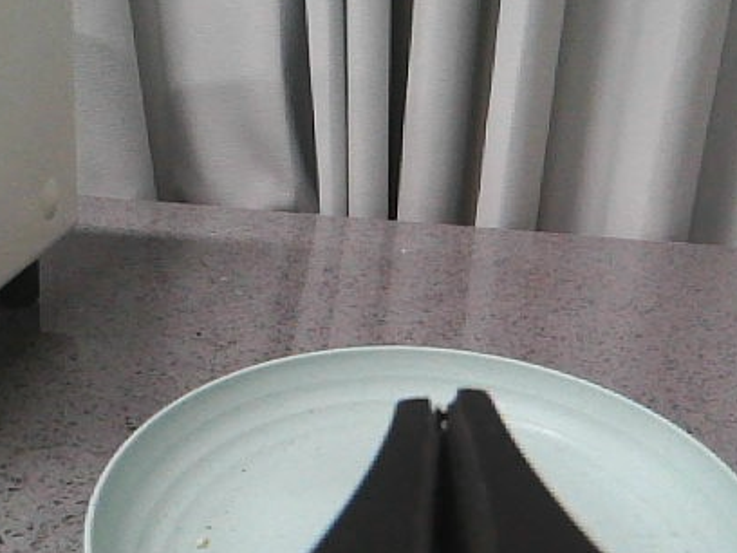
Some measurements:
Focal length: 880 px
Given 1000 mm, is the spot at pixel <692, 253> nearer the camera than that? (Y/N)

Y

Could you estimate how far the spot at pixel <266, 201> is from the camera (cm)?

66.6

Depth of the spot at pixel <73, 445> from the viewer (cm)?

33.7

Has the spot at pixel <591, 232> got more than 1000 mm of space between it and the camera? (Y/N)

N

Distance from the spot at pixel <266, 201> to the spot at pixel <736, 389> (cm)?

37.4

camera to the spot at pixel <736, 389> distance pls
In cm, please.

40.9

